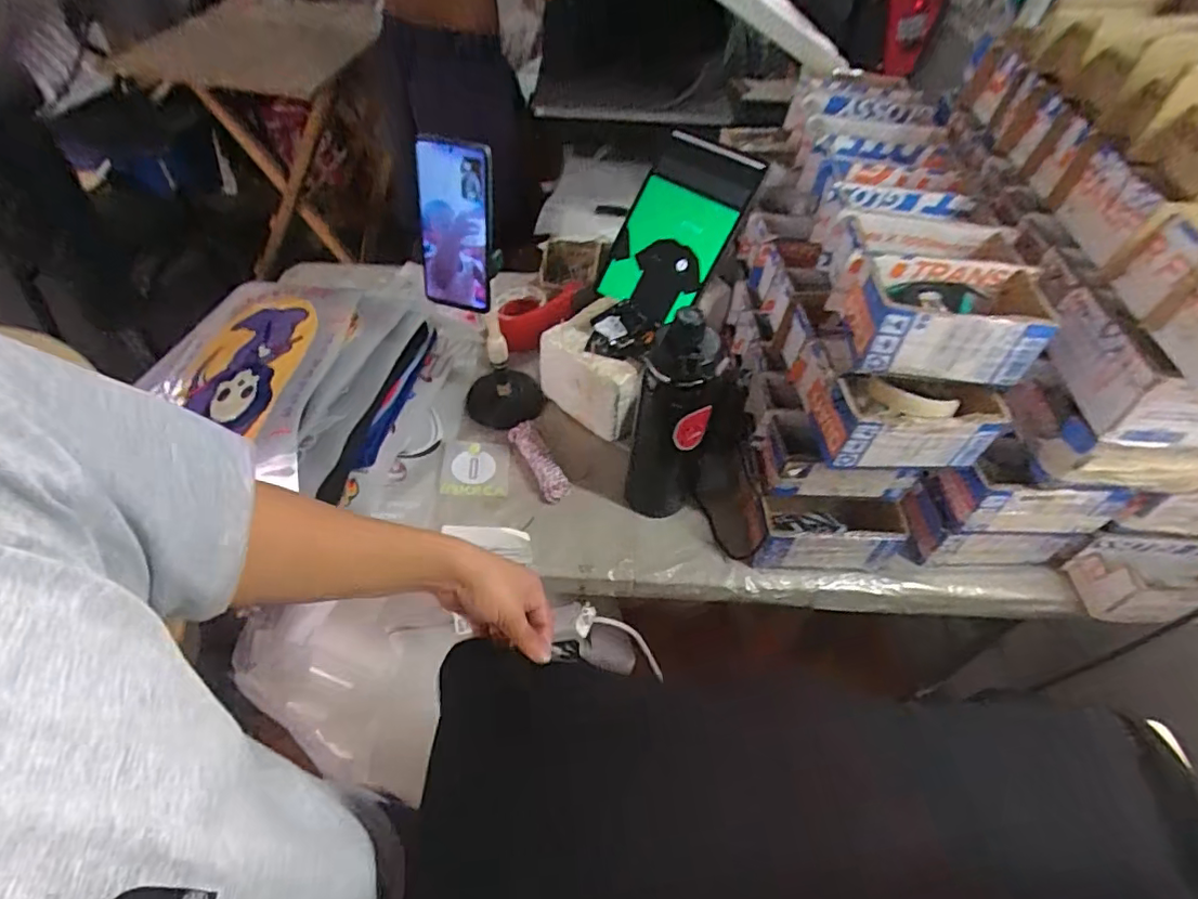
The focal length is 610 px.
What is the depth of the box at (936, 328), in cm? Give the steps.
Edge pixels: (843, 308), (1057, 328)
Actual span ≈ 20.2 cm
Apparent span = √((1057 - 843)² + (328 - 308)²) = 215 px
Depth = focal length × actual span / apparent span = 610 × 20.2 / 215 = 57.3 cm
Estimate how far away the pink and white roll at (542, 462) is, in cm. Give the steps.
Edge pixels: (518, 425), (560, 500)
Actual span ≈ 11.2 cm
Apparent span = √((560 - 518)² + (500 - 425)²) = 86 px
Depth = focal length × actual span / apparent span = 610 × 11.2 / 86 = 79.4 cm
